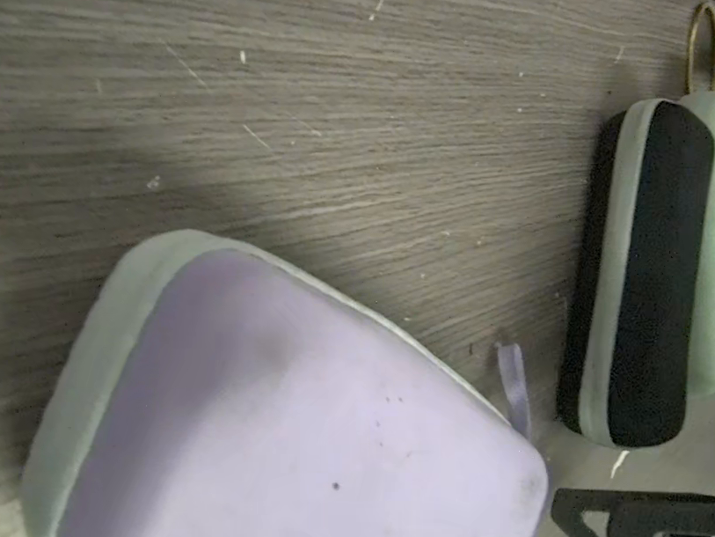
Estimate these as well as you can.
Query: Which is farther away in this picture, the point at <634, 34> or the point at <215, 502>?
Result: The point at <634, 34> is the more distant one.
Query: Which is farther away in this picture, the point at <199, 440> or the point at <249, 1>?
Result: The point at <249, 1> is the more distant one.
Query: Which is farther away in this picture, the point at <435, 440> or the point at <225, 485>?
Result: The point at <435, 440> is the more distant one.
